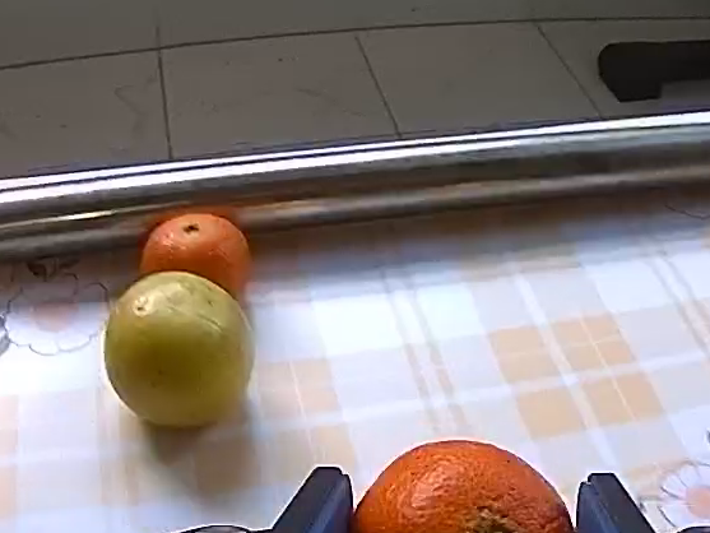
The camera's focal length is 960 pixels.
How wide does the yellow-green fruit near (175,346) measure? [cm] About 4.5 cm
